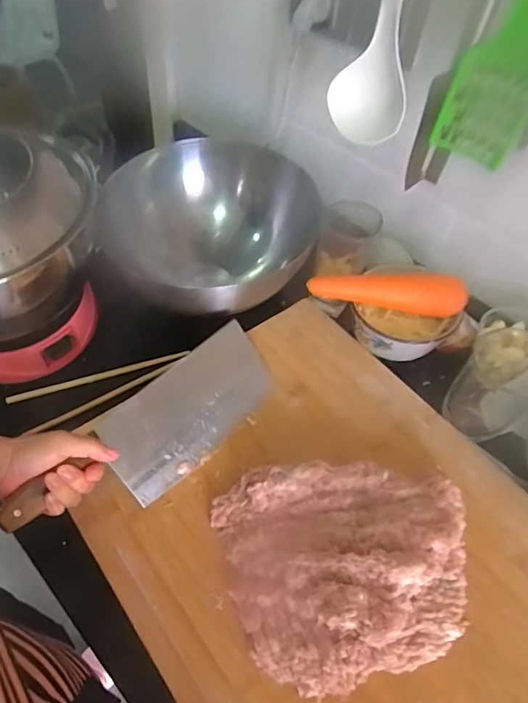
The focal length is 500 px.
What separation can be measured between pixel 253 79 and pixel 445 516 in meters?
0.595

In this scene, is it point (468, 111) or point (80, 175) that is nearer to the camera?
point (468, 111)

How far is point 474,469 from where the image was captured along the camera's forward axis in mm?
541

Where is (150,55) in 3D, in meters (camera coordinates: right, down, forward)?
(-0.180, -0.444, 0.801)

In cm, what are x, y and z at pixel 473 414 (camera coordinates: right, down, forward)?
(22.9, 7.7, 59.6)

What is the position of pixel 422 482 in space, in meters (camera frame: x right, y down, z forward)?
(0.153, 0.135, 0.508)

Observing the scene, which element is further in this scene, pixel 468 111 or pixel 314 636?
pixel 468 111

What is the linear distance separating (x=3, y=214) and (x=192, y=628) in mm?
425

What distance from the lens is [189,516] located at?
490mm

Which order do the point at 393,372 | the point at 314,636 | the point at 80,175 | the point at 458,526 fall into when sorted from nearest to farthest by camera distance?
the point at 314,636 < the point at 458,526 < the point at 80,175 < the point at 393,372

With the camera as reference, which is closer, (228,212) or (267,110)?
(228,212)

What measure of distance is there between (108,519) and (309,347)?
31.4 centimetres

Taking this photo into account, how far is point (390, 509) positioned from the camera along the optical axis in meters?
0.483

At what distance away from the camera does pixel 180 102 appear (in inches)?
32.56

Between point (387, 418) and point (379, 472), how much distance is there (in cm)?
8.7

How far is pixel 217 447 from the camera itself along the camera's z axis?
533mm

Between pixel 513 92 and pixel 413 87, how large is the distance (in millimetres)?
170

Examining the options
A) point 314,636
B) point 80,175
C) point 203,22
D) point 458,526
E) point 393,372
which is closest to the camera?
point 314,636

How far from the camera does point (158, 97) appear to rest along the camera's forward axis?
32.99 inches

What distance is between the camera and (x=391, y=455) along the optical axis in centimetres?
54.7

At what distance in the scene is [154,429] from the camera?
50.4 cm

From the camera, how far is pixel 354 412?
22.85 inches

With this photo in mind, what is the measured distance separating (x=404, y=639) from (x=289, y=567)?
0.362ft
